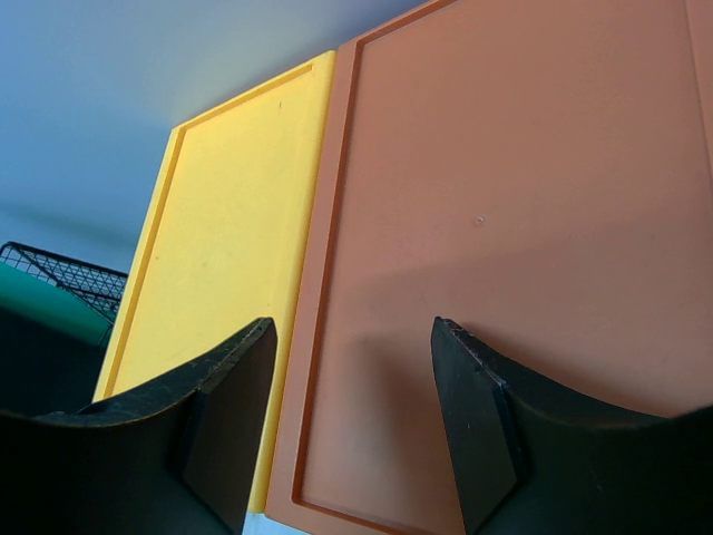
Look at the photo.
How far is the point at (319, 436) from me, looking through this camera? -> Somewhere near 18.4 centimeters.
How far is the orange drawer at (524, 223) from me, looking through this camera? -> Somewhere near 16.2 centimeters.
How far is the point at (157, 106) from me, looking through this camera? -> Somewhere near 31.4 centimeters.
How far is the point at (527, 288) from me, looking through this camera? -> Somewhere near 15.4 centimeters.
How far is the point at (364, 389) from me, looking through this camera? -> Somewhere near 17.9 centimeters.
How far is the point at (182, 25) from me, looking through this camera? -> Somewhere near 24.4 centimeters.
